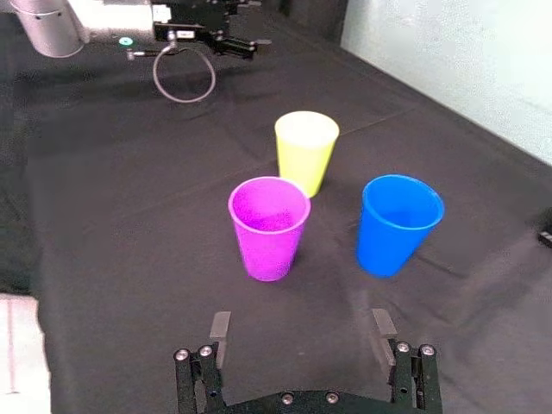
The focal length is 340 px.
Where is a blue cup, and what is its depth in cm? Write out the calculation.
Pixel: (403, 209)
Edges: (357, 258), (421, 181)
Apparent size = sqrt((421 - 357)^2 + (258 - 181)^2) = 100 px
True size: about 9.1 cm
Depth = focal length * true size / apparent size = 340 * 9.1 / 100 = 30.9 cm
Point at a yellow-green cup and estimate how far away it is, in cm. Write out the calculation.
Pixel: (307, 134)
Edges: (277, 141), (329, 160)
Apparent size = sqrt((329 - 277)^2 + (160 - 141)^2) = 55 px
True size: about 5.7 cm
Depth = focal length * true size / apparent size = 340 * 5.7 / 55 = 35.2 cm
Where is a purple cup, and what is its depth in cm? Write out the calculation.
Pixel: (269, 209)
Edges: (246, 270), (279, 177)
Apparent size = sqrt((279 - 246)^2 + (270 - 177)^2) = 99 px
True size: about 8.9 cm
Depth = focal length * true size / apparent size = 340 * 8.9 / 99 = 30.6 cm
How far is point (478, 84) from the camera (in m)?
0.76
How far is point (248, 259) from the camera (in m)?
0.29
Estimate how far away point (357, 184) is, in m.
0.42
